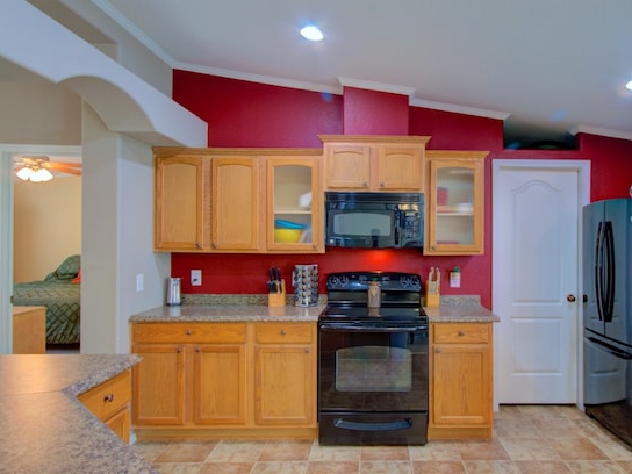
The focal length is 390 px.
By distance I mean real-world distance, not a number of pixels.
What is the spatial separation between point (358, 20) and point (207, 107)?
1604mm

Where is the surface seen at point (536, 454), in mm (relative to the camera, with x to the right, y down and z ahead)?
(1457, 1441, 2554)

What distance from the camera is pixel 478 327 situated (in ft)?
8.79

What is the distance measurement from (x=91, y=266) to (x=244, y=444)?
159 centimetres

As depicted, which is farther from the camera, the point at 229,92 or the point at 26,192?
the point at 26,192

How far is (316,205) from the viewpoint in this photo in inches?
118

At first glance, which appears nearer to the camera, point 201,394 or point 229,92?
point 201,394

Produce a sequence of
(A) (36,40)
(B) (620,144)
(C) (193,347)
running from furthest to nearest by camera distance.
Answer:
(B) (620,144) → (C) (193,347) → (A) (36,40)

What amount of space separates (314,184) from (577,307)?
8.18ft

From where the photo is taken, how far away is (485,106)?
3.18 metres

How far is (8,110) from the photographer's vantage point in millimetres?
3104

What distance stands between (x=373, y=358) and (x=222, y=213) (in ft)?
5.08

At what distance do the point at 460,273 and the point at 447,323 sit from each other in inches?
27.4

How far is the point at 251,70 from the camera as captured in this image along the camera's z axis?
10.5 feet

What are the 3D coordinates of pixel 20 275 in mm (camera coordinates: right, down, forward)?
(-4972, 656, 6820)

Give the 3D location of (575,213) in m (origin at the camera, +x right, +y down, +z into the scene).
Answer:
(2.24, -0.20, 3.32)

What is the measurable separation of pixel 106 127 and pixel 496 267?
3.14 m

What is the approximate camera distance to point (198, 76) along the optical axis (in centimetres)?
331

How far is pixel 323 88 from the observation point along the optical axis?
3.26 metres

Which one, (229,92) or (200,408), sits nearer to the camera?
(200,408)

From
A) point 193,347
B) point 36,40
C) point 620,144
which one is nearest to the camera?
point 36,40

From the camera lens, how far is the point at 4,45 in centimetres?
164

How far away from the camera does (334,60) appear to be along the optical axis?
276 centimetres
